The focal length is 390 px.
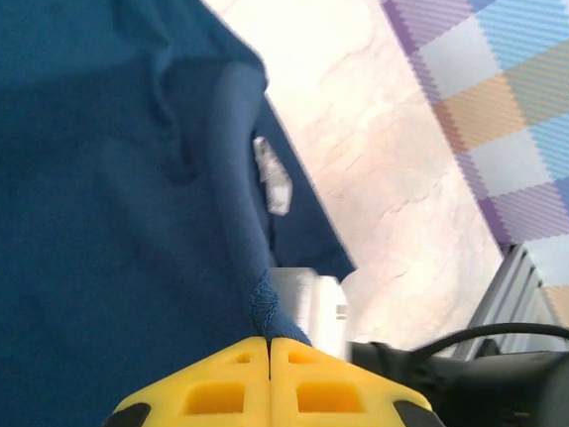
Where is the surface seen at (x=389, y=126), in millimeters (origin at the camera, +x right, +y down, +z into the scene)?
(127, -106, 478)

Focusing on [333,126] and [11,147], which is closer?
[11,147]

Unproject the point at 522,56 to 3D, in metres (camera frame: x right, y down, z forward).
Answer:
(0.318, -0.209, 0.529)

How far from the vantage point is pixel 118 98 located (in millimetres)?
260

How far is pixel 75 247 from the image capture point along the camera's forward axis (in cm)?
22.3

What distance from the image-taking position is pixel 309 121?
38.9 cm

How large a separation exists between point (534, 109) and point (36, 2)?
1.937 feet

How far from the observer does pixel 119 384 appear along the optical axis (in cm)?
21.3

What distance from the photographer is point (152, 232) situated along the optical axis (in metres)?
0.245

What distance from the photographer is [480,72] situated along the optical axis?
1.863 ft

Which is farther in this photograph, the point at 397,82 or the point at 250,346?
the point at 397,82

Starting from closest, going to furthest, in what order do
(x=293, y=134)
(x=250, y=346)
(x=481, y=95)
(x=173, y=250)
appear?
(x=250, y=346) → (x=173, y=250) → (x=293, y=134) → (x=481, y=95)

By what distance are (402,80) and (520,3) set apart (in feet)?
0.559

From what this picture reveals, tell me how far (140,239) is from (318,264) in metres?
0.161

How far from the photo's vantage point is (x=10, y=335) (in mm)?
195

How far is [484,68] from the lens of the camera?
22.12 inches

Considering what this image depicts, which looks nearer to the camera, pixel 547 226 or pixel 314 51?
pixel 314 51

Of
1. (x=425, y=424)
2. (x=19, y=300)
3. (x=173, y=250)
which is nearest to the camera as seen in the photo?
(x=425, y=424)

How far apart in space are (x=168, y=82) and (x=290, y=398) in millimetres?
269

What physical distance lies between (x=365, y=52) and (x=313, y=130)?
16.5 centimetres

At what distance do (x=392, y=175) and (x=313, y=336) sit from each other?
36.3 centimetres

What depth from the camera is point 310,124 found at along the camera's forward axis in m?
0.389

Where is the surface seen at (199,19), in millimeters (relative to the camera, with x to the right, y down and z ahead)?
(-68, -156, 309)
